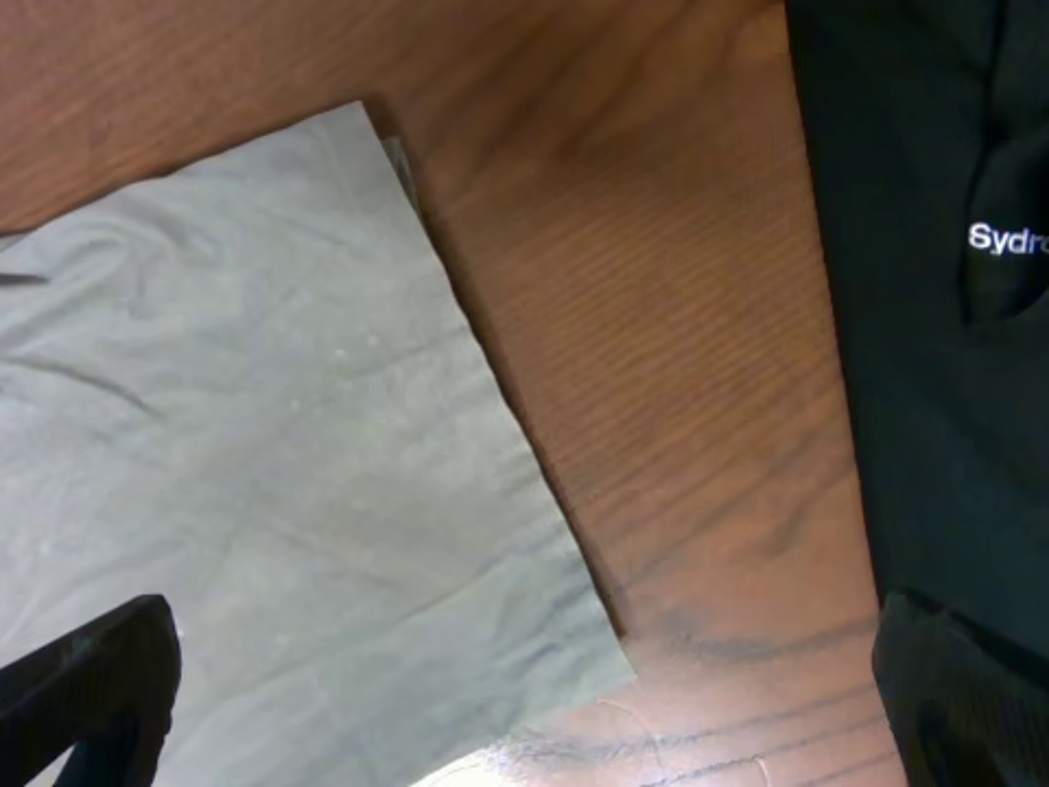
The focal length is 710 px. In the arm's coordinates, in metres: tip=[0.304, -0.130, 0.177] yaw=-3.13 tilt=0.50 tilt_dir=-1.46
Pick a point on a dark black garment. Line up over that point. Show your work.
Dark black garment: pixel (1019, 116)
Going straight down, the gripper lands at: (548, 512)
Offset right in the picture ≈ 0.173 m
Offset up in the picture ≈ 0.148 m
Picture right, in the arm's axes = (cos(yaw), sin(yaw)) = (cos(-3.13), sin(-3.13)) = (-1.000, -0.012)
Picture up, in the arm's axes = (-sin(yaw), cos(yaw)) = (0.012, -1.000)
Move = offset right × picture right + offset up × picture up = 0.173 × (-1.000, -0.012) + 0.148 × (0.012, -1.000) = (-0.171, -0.150) m
New position = tip + move = (0.304, -0.130) + (-0.171, -0.150) = (0.133, -0.280) m
Length of the move = √((-0.171)² + (-0.150)²) = 0.227 m
Lined up to begin with (within 0.02 m)? 0.227 ≥ 0.02, so no
